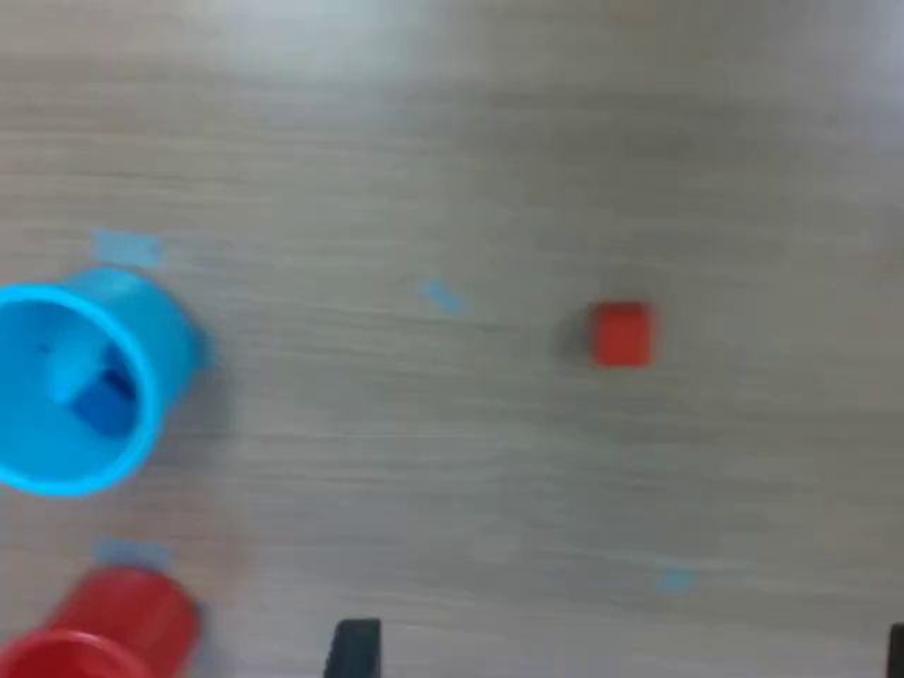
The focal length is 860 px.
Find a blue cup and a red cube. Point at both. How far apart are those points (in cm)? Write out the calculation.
Blue cup: at (99, 346), depth ≈ 44.9 cm
Red cube: at (623, 324), depth ≈ 40.9 cm
Offset across the image ≈ 26.3 cm
Depth offset = 44.9 - 40.9 = 4.0 cm
Distance = √(offset across the image² + depth offset²) = √(26.3² + 4.0²) = 26.6 cm
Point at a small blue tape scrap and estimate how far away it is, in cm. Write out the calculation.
Location: (120, 247)
Opposite edges: (92, 245), (161, 252)
Span in pixels = √((161 - 92)² + (252 - 245)²) = 69 px
Actual span ≈ 3.4 cm
Depth = focal length · actual span / span in pixels = 860 · 3.4 / 69 = 42.4 cm
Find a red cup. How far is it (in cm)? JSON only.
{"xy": [127, 622], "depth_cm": 44.9}
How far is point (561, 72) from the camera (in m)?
0.40
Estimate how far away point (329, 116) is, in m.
0.41
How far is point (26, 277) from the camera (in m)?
0.44
